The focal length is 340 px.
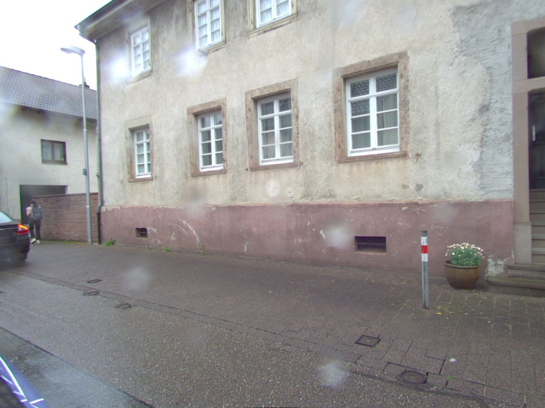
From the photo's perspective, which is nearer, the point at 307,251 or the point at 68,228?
the point at 307,251

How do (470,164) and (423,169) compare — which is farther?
(423,169)

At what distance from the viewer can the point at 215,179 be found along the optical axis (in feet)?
27.0

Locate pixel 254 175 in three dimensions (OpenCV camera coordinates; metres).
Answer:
(-0.40, -0.62, 7.55)

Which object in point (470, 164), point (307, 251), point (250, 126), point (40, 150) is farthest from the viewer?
point (40, 150)

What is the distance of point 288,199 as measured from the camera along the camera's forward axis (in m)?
7.03

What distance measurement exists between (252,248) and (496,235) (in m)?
4.62

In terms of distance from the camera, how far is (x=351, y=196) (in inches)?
244

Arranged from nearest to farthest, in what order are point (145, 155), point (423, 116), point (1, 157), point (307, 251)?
point (423, 116), point (307, 251), point (145, 155), point (1, 157)

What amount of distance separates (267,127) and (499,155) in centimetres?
475

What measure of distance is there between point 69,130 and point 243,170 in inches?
701

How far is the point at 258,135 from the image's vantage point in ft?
25.0

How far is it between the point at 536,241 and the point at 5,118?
2264 centimetres

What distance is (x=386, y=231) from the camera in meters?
5.78

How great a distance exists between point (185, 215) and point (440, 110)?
247 inches

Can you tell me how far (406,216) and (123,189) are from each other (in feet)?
27.9

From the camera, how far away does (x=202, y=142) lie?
28.7 ft

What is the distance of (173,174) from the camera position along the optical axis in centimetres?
916

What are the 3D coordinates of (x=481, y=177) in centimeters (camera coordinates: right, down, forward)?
(311, -38, 499)

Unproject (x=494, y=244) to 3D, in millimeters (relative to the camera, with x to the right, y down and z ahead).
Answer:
(3213, 576, 4874)

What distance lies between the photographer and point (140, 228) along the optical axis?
9951 mm

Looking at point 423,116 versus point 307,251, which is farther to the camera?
point 307,251

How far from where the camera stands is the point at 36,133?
1920 cm
